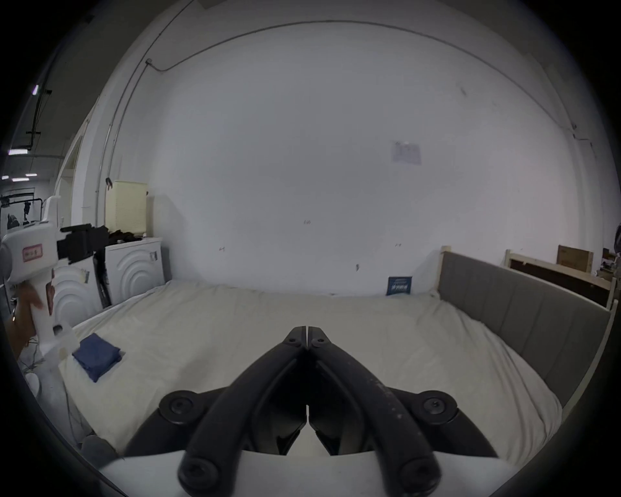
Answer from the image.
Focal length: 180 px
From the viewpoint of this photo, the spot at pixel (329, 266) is 116 cm away.
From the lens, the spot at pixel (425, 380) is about 37 cm away.
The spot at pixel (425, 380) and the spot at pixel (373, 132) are 133 cm apart.
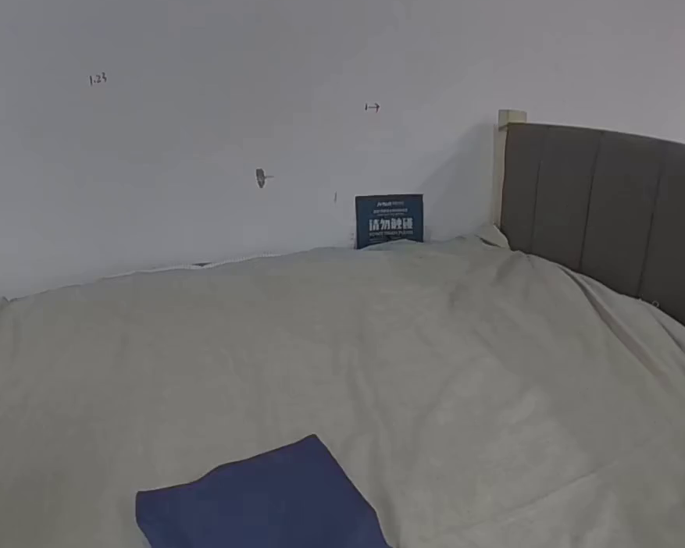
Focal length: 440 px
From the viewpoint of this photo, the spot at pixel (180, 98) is 91 cm away.
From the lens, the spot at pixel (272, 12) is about 90 cm away.
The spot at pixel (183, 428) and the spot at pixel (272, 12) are 91 cm apart.
